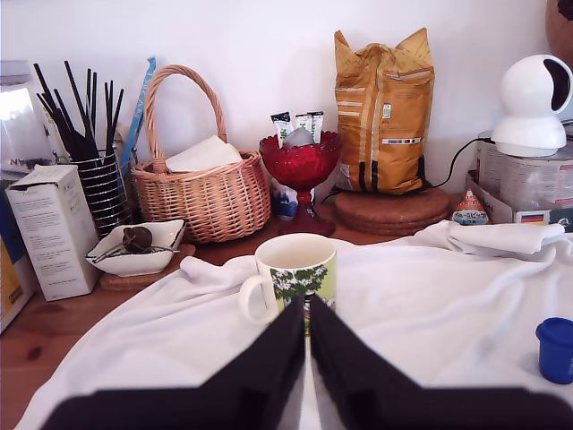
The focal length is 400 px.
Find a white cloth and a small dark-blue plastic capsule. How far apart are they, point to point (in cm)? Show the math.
White cloth: pixel (430, 296), depth ≈ 46.1 cm
Small dark-blue plastic capsule: pixel (556, 349), depth ≈ 31.6 cm
Difference in the image plane ≈ 5.0 cm
Depth difference = 46.1 - 31.6 = 14.5 cm
Total distance = √(difference in the image plane² + depth difference²) = √(5.0² + 14.5²) = 15.3 cm
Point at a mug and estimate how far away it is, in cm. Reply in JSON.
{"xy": [291, 276], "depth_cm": 35.2}
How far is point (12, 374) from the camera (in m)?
0.408
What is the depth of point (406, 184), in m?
0.721
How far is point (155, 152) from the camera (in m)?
0.666
